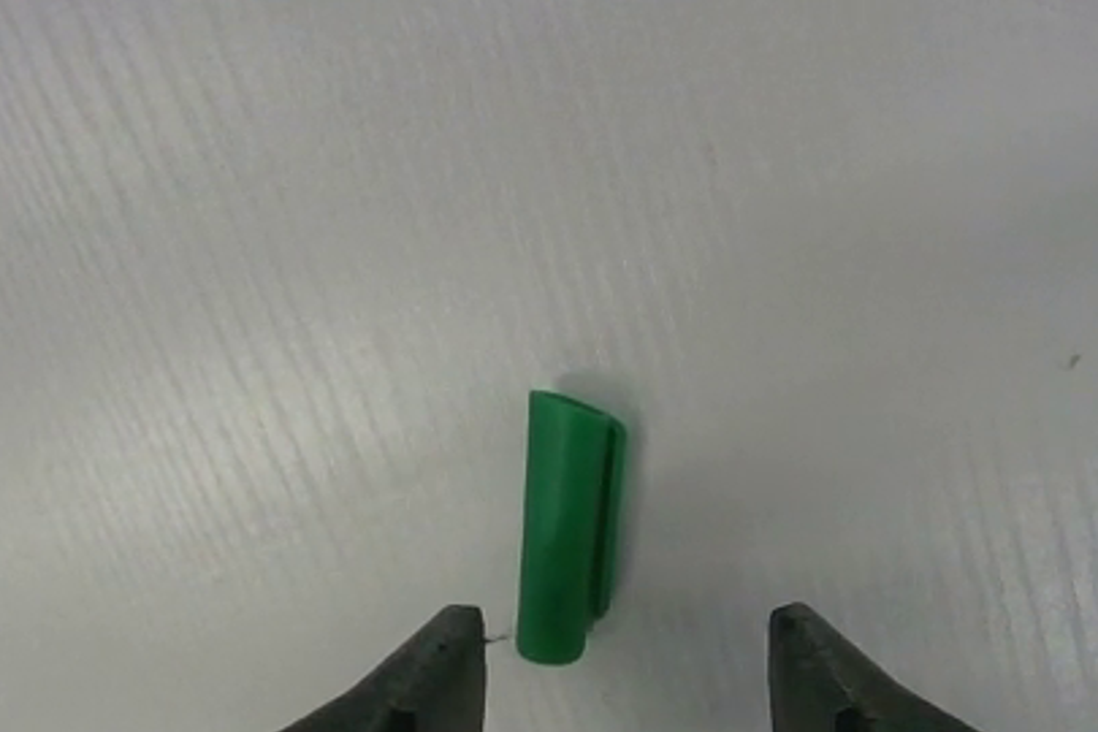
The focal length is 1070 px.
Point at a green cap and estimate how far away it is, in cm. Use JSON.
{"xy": [576, 459], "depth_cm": 15.6}
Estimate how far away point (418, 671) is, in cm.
11.5
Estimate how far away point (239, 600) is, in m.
0.177
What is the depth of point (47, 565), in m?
0.179
